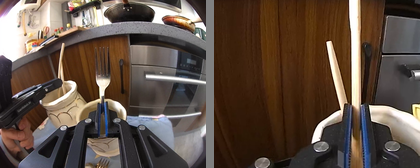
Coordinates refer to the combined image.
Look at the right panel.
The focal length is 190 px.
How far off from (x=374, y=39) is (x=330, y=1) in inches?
4.32

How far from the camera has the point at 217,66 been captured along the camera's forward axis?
1.007 ft

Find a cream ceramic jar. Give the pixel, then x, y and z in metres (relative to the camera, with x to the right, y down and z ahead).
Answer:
(405, 130), at (0.064, 0.036, 0.126)

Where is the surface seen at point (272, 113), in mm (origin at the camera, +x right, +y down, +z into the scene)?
(-89, 59, 366)

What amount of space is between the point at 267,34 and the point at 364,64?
178 mm

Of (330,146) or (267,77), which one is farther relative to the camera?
(267,77)

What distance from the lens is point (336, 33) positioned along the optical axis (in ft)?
1.031

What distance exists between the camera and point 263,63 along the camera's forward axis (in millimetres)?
318

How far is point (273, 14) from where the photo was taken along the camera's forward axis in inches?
11.18

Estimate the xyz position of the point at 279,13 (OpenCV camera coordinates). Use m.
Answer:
(-0.064, -0.110, 0.285)

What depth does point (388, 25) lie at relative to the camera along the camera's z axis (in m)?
0.319

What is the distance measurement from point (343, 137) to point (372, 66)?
28.7 centimetres

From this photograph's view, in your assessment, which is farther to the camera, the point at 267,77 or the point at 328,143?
the point at 267,77

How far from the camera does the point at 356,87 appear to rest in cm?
12.8

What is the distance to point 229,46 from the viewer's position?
0.968ft

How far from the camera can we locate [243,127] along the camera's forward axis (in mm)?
372

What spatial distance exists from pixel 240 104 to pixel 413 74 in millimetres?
341

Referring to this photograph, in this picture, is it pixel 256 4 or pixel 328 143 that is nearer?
pixel 328 143

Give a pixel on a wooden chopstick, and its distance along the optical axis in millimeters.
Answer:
(355, 53), 124 millimeters
